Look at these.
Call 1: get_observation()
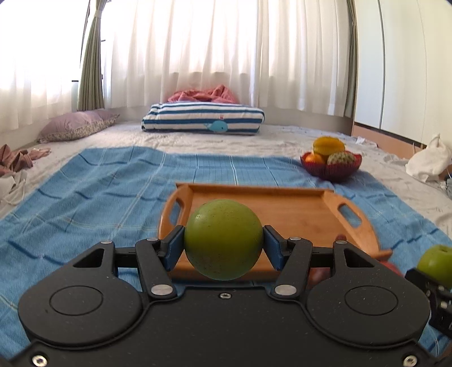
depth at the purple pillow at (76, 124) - 105.9 centimeters
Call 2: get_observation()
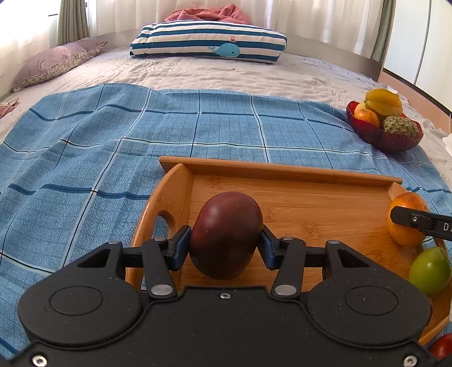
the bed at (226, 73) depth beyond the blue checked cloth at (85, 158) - 38.4 centimeters
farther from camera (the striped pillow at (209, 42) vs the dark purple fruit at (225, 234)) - The striped pillow
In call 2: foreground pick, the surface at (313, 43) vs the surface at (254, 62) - The surface at (254, 62)
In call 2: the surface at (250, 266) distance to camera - 17.3 centimeters
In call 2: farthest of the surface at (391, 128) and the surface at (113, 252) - The surface at (391, 128)
